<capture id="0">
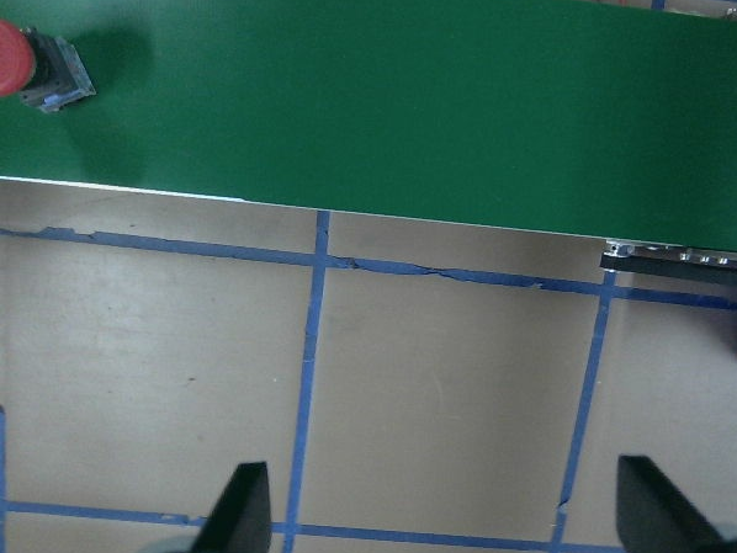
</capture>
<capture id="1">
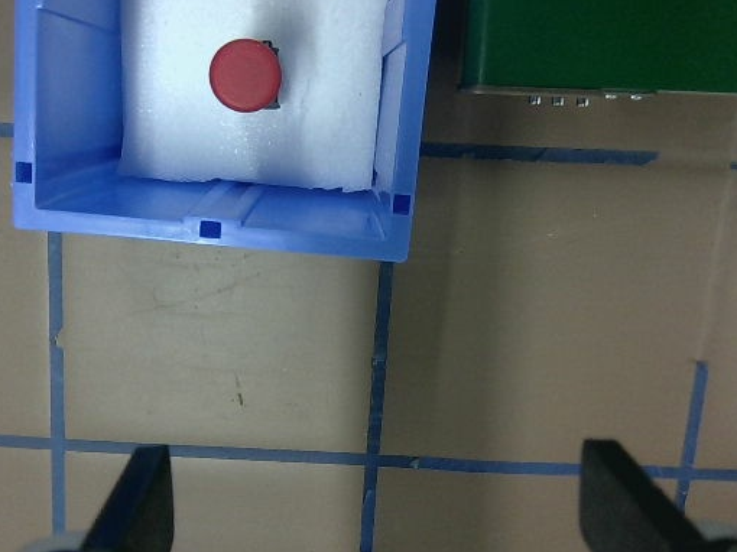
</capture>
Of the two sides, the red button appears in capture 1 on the left.
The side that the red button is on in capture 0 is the left.
